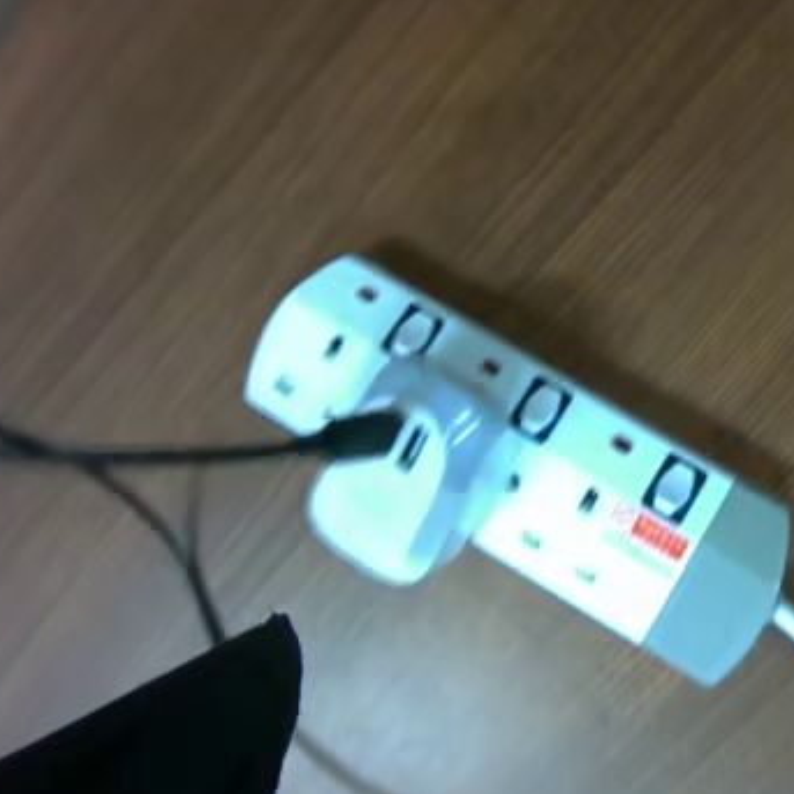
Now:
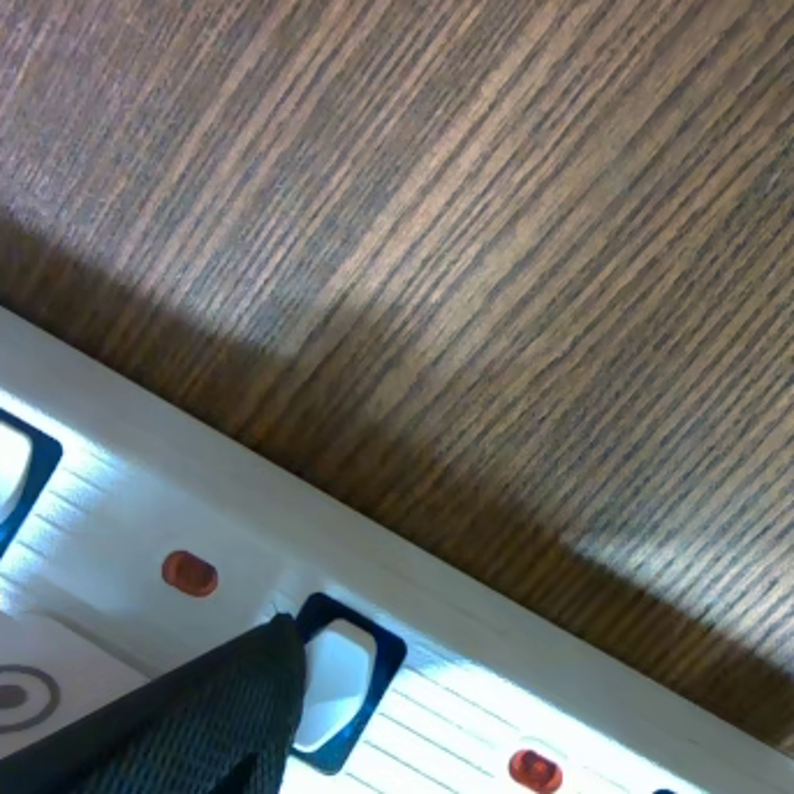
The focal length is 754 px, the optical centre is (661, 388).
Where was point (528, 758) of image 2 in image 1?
[620, 438]
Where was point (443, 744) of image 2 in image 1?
[585, 436]
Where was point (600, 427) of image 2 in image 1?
[648, 325]
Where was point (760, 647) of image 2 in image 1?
[714, 419]
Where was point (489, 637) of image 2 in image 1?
[603, 400]
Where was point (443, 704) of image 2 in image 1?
[585, 420]
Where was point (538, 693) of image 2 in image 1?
[623, 417]
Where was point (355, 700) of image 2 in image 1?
[551, 418]
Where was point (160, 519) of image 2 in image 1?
[480, 349]
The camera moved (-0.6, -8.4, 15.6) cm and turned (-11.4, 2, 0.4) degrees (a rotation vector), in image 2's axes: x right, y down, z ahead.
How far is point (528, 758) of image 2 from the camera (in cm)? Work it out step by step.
Same point in image 1: (620, 438)
Lens distortion: small
With the camera's turn undone = (620, 438) rotated by (11.4, -2, -0.4) degrees = (593, 288)
Disparity in y = 288 - 758 = -470 px
Pixels from centre = 288 - 388 = -100 px
Depth = (focal length * move down - pixels from centre * move ahead) / disparity = (754 * (-8.4) - (-100) * 15.6) / (-470) = (-6333.6 - (-1560)) / (-470) = -4773.6 / (-470) = 10.2 cm
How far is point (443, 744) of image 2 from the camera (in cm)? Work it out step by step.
Same point in image 1: (585, 436)
Lens distortion: small
With the camera's turn undone = (585, 436) rotated by (11.4, -2, -0.4) degrees = (557, 286)
Disparity in y = 286 - 744 = -458 px
Pixels from centre = 286 - 388 = -102 px
Depth = (focal length * move down - pixels from centre * move ahead) / disparity = (754 * (-8.4) - (-102) * 15.6) / (-458) = (-6333.6 - (-1591.2)) / (-458) = -4742.4 / (-458) = 10.4 cm
